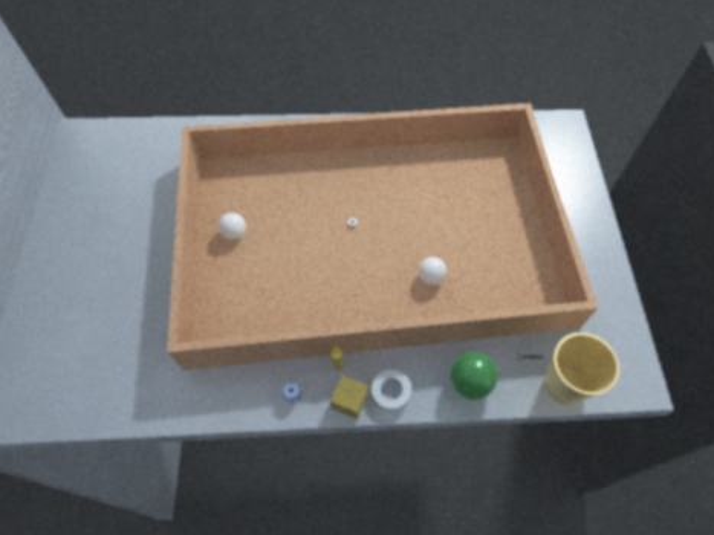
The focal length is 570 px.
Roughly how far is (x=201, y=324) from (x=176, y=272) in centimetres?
9.1

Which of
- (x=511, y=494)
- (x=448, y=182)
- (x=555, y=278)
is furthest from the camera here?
(x=511, y=494)

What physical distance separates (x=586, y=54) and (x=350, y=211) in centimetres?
204.5

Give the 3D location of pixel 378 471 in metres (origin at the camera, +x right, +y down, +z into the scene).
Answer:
(0.063, 0.594, 1.647)

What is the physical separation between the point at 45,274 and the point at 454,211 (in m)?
0.66

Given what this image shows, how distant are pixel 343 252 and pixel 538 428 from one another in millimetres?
1093

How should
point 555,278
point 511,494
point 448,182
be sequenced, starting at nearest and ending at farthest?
1. point 555,278
2. point 448,182
3. point 511,494

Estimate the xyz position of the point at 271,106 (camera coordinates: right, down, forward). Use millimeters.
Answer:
(-350, -664, 2351)

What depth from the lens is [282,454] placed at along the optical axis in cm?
167.6

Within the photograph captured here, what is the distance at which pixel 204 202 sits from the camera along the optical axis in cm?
97.5

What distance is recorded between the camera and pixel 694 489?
1.60 m

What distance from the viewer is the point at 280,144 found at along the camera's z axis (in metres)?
1.00

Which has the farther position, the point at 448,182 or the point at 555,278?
the point at 448,182

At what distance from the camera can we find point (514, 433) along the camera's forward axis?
169.0cm

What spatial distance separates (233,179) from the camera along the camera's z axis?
39.30 inches

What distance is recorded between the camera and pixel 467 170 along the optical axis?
1.00 meters

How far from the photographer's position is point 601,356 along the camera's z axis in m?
0.76

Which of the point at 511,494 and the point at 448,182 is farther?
the point at 511,494

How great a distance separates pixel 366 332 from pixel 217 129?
17.36 inches

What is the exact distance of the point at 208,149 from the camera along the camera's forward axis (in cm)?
99.9

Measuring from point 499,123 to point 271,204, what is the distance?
0.43 metres

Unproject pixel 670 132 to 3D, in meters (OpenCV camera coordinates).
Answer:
(0.609, -0.263, 1.064)
